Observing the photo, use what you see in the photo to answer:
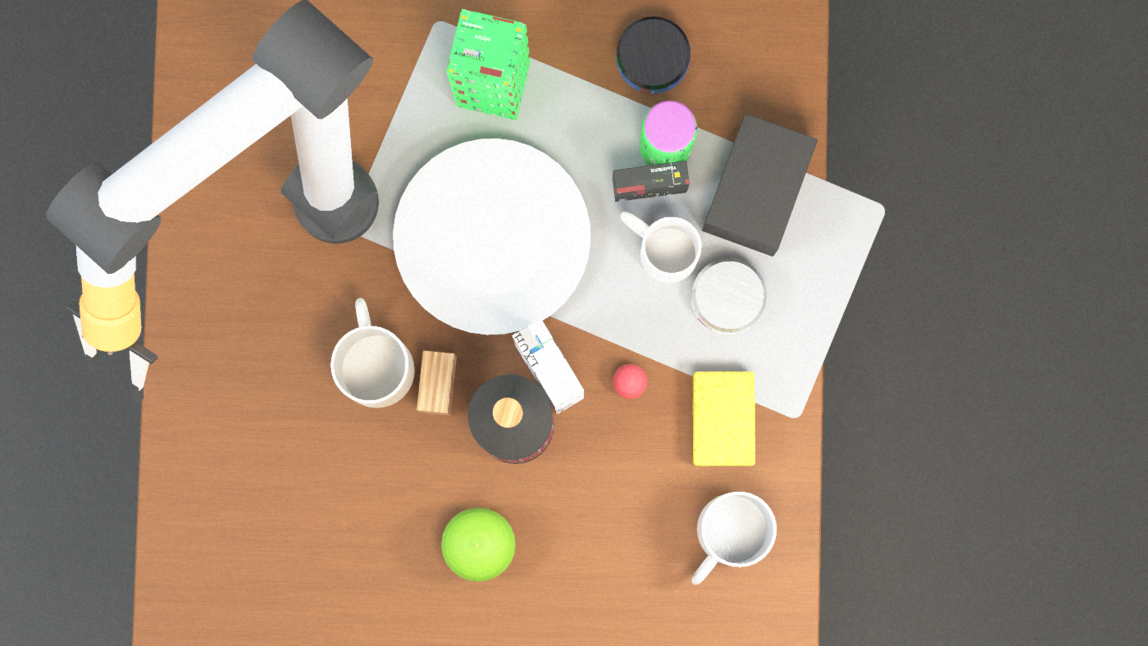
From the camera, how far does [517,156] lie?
9.208 ft

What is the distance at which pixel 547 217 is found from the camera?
2.81 m

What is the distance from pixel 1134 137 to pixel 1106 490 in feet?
1.77

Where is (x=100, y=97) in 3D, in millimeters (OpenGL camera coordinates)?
(-721, 343, -3731)

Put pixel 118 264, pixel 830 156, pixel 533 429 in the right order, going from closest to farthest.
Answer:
pixel 118 264 → pixel 533 429 → pixel 830 156

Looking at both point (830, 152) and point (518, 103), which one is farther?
point (830, 152)

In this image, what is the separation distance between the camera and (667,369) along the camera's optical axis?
2804 mm

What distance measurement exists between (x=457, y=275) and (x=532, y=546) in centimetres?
32.1

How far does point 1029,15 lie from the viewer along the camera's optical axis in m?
3.74

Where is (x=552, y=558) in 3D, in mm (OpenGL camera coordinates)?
(-25, -268, -2786)

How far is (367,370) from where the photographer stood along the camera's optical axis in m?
2.80

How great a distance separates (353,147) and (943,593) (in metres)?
1.31

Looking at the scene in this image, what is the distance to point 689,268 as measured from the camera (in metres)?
2.73

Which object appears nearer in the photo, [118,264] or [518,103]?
[118,264]

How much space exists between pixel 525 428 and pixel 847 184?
1.32 meters

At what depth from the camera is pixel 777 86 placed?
2.83 meters

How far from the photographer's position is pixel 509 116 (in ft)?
9.21
